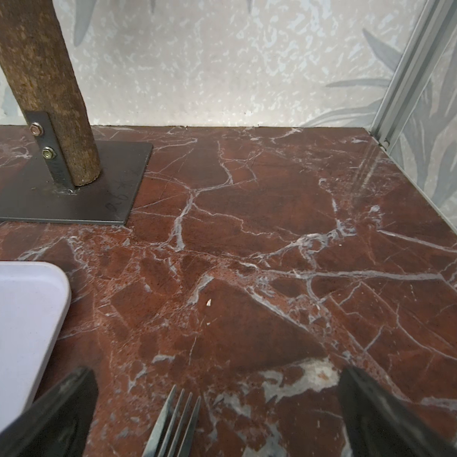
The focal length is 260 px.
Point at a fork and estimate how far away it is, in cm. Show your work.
Location: (164, 425)
Opposite edges: (156, 420), (193, 435)
Apparent size = sqrt((193 - 156)^2 + (435 - 420)^2) = 40 px
Real size ≈ 2.2 cm
Depth = focal length * real size / apparent size = 260 * 2.2 / 40 = 14.3 cm
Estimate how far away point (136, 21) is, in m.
0.35
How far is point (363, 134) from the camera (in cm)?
39.6
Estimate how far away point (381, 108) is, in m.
0.43
